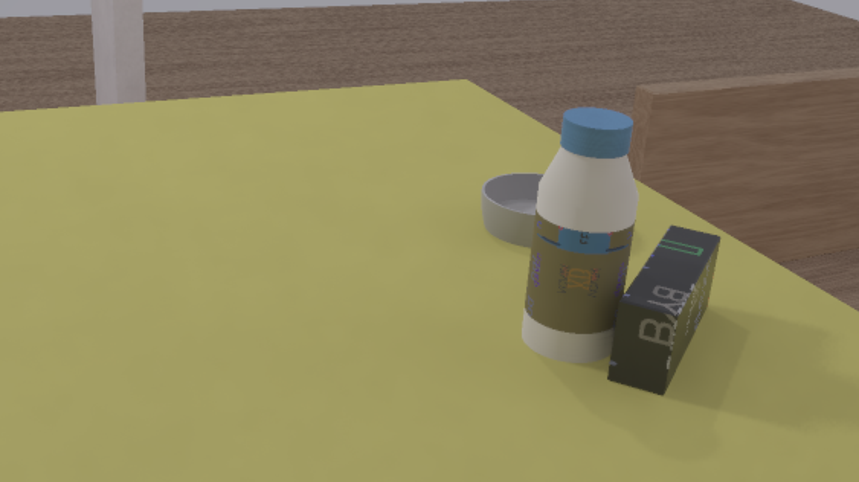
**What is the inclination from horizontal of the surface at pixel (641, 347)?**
approx. 90 deg

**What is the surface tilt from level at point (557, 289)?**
approx. 90 deg

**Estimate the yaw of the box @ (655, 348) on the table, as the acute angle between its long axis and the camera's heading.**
approx. 23 deg

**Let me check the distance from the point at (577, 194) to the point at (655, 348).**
approx. 73 mm

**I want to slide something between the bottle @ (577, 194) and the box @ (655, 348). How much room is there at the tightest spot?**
approx. 5 mm

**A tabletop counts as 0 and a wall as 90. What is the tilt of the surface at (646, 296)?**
approx. 0 deg

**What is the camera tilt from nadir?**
approx. 65 deg

